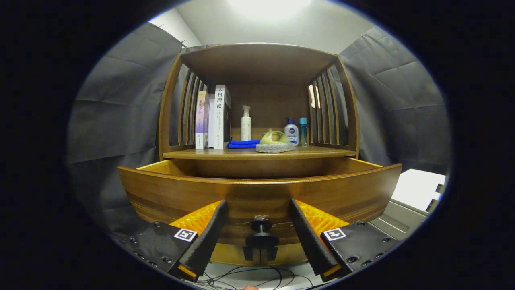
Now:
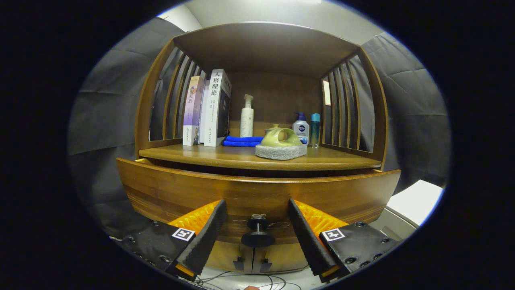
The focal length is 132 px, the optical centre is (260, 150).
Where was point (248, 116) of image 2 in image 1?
[247, 123]
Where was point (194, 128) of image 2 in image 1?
[204, 135]
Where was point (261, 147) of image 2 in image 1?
[260, 145]
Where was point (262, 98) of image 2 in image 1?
[257, 106]
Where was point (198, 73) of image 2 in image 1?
[202, 86]
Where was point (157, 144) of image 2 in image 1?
[174, 149]
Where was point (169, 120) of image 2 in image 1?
[183, 128]
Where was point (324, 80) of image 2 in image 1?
[309, 88]
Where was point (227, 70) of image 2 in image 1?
[227, 85]
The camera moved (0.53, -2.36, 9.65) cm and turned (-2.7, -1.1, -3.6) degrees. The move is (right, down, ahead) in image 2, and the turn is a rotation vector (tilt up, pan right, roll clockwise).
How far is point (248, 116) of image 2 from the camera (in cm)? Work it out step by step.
In image 1: (247, 123)
Lens distortion: too large to triangulate
Estimated depth: about 42.7 cm
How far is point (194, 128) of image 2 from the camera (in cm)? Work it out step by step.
In image 1: (204, 135)
Lens distortion: too large to triangulate
Estimated depth: about 34.3 cm
